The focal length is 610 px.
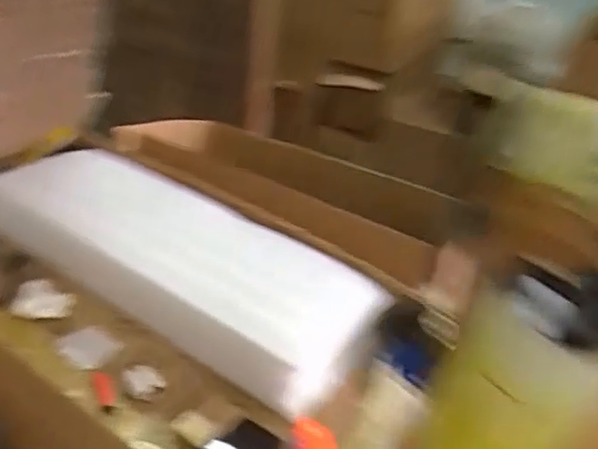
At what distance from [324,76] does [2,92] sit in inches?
65.31

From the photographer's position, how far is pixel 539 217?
39.9 cm

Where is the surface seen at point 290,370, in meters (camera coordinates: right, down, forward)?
(-0.013, 0.205, 0.852)

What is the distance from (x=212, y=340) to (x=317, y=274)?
221 millimetres

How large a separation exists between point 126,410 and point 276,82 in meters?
2.16

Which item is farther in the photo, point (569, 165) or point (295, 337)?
point (295, 337)

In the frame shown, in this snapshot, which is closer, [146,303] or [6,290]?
[146,303]

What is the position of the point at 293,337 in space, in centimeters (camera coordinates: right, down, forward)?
(-0.9, 16.7, 89.1)

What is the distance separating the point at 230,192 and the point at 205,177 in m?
0.06

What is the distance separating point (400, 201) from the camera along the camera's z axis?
4.464 ft

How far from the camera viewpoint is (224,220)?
1.13m

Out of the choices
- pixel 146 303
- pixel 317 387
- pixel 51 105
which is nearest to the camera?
pixel 317 387

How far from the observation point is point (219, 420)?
2.889 ft

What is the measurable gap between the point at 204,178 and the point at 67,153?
0.30 m

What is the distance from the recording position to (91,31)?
4.420 feet

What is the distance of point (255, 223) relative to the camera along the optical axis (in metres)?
1.14

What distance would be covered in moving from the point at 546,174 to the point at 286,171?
3.532 ft

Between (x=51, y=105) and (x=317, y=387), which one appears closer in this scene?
(x=317, y=387)

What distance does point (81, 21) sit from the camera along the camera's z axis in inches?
51.96

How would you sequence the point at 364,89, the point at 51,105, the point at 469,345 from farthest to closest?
the point at 364,89, the point at 51,105, the point at 469,345

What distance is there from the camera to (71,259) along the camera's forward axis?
108.1 cm

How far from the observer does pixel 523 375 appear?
35.1 cm

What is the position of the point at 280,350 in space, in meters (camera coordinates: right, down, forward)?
(-0.026, 0.179, 0.863)
